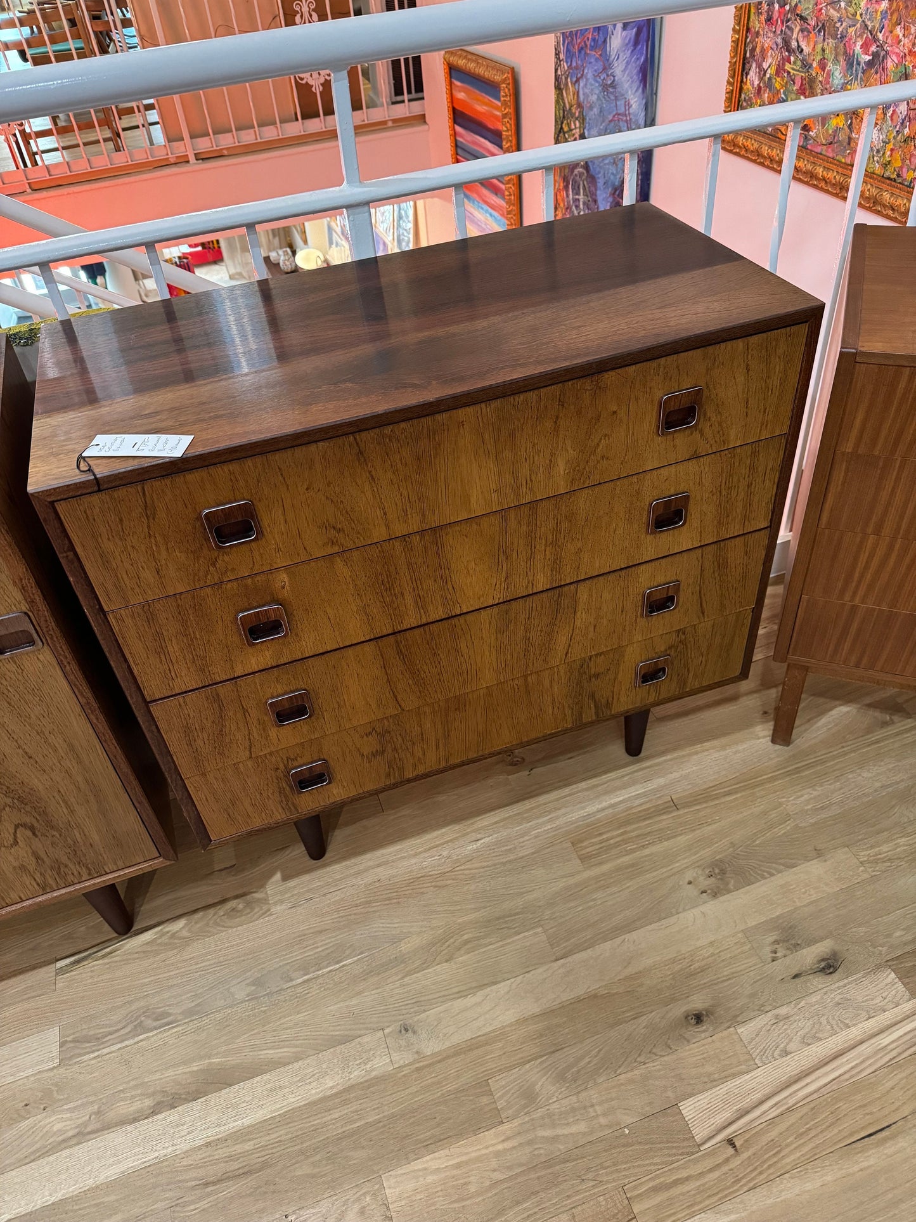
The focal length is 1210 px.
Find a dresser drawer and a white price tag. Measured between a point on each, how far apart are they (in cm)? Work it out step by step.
Dresser drawer: pixel (432, 467), depth ≈ 128.9 cm
White price tag: pixel (138, 445), depth ≈ 119.1 cm
Offset across the image ≈ 28.6 cm
Depth offset = 128.9 − 119.1 = 9.8 cm
Distance = √(offset across the image² + depth offset²) = √(28.6² + 9.8²) = 30.2 cm
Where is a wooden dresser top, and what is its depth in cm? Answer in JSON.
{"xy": [390, 338], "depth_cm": 134.1}
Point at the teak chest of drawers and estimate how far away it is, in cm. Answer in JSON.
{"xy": [428, 503], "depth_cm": 131.5}
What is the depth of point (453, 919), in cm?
160.4
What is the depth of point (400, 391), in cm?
124.5
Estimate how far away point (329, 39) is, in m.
1.43
